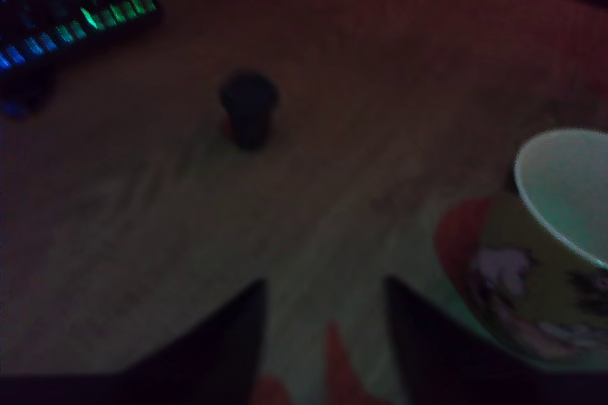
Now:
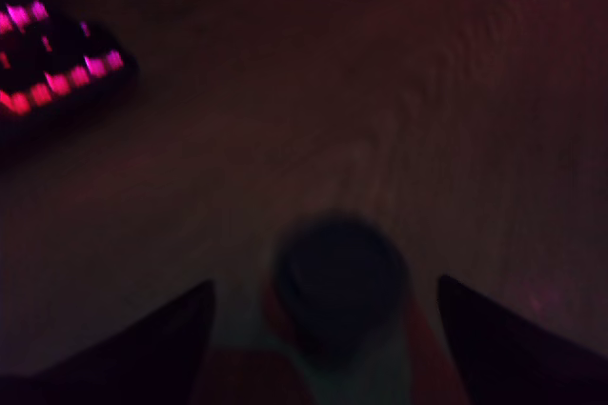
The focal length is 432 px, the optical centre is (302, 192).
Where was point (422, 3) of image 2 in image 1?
[368, 16]
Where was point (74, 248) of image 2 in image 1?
[146, 133]
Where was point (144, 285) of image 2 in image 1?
[179, 147]
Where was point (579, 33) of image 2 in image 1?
[471, 36]
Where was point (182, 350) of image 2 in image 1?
on the gripper
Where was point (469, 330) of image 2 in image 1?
on the gripper
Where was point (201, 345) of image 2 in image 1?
on the gripper
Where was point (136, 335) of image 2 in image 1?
on the gripper
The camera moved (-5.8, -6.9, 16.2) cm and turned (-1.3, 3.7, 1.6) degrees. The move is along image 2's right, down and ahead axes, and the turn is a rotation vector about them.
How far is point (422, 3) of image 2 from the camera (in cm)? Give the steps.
Same point in image 1: (368, 16)
Lens distortion: small
Corrected for the turn = (368, 16) rotated by (1.3, -3.7, -1.6) degrees = (335, 4)
Shift in x = 335 - 422 = -87 px
Pixels from centre = 335 - 302 = 33 px
Depth = (focal length × move right - pixels from centre × move ahead) / shift = (432 × (-5.8) - 33 × 16.2) / (-87) = (-2505.6 - 534.6) / (-87) = -3040.2 / (-87) = 34.9 cm
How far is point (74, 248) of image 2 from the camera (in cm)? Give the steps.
Same point in image 1: (146, 133)
Lens distortion: small
Corrected for the turn = (146, 133) rotated by (1.3, -3.7, -1.6) degrees = (111, 126)
Shift in y = 126 - 248 = -122 px
Pixels from centre = 126 - 192 = -66 px
Depth = (focal length × move down - pixels from centre × move ahead) / shift = (432 × (-6.9) - (-66) × 16.2) / (-122) = (-2980.8 - (-1069.2)) / (-122) = -1911.6 / (-122) = 15.7 cm
